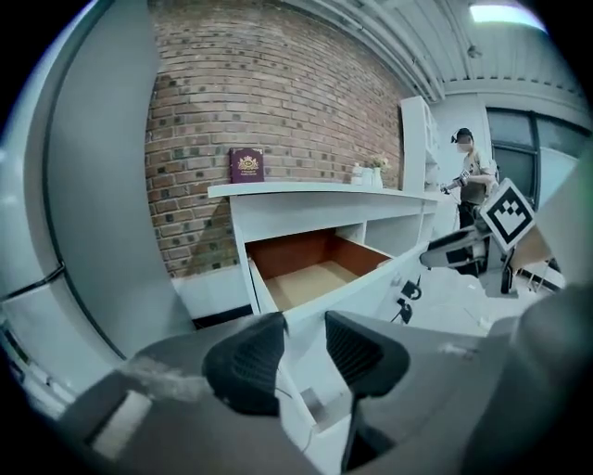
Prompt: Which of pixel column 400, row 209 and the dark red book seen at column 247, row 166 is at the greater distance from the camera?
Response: The dark red book seen at column 247, row 166.

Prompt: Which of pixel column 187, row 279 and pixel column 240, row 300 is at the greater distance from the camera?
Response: Pixel column 240, row 300.

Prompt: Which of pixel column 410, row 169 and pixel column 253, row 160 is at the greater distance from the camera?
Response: Pixel column 410, row 169.

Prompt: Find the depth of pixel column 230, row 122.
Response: 52.7 centimeters.

